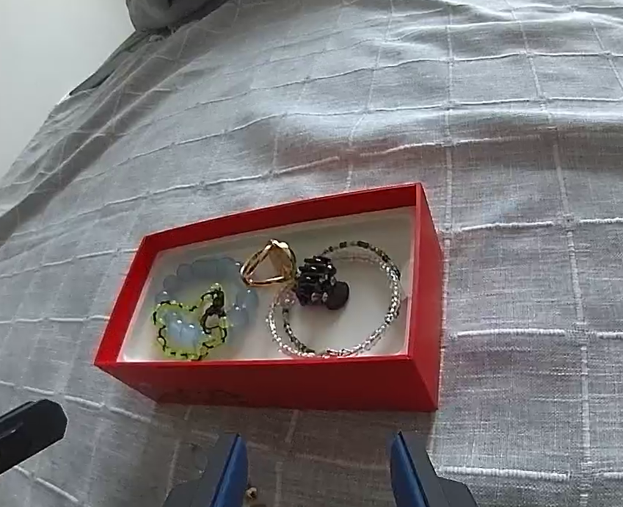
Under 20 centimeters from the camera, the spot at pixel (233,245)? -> No
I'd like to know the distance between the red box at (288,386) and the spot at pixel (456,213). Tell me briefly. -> It's about 14.6 centimeters.
